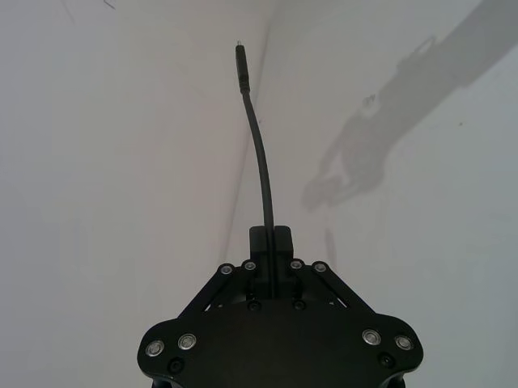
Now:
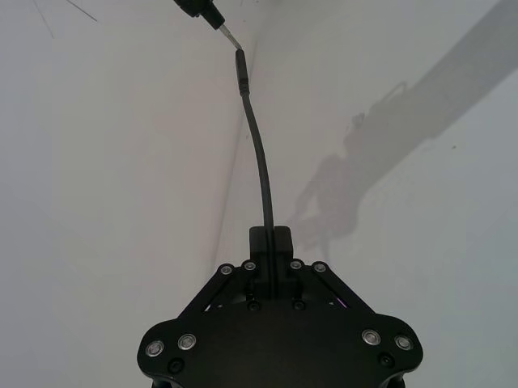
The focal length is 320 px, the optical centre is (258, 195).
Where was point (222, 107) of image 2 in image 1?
[234, 92]
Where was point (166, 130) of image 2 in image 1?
[180, 113]
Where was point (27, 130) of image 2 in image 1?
[50, 111]
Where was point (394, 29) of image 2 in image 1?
[406, 12]
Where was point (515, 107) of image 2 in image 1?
out of view
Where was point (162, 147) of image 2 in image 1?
[176, 130]
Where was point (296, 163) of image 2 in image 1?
[307, 145]
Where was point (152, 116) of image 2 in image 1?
[167, 100]
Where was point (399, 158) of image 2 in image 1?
[408, 136]
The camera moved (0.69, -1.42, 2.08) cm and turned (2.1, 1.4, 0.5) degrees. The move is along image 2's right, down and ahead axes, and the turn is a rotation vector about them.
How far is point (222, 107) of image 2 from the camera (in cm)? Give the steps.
Match in image 1: (234, 92)
Lens distortion: small
With the camera's turn undone = (234, 92) rotated by (-2.1, -1.4, -0.5) degrees = (226, 105)
Shift in x = 226 − 222 = 4 px, too small to triangulate
Estimated depth ≈ 79.0 cm
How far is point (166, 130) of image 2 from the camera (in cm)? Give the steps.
Match in image 1: (180, 113)
Lens distortion: small
With the camera's turn undone = (180, 113) rotated by (-2.1, -1.4, -0.5) degrees = (172, 126)
Shift in x = 172 − 166 = 6 px, too small to triangulate
Estimated depth ≈ 68.0 cm
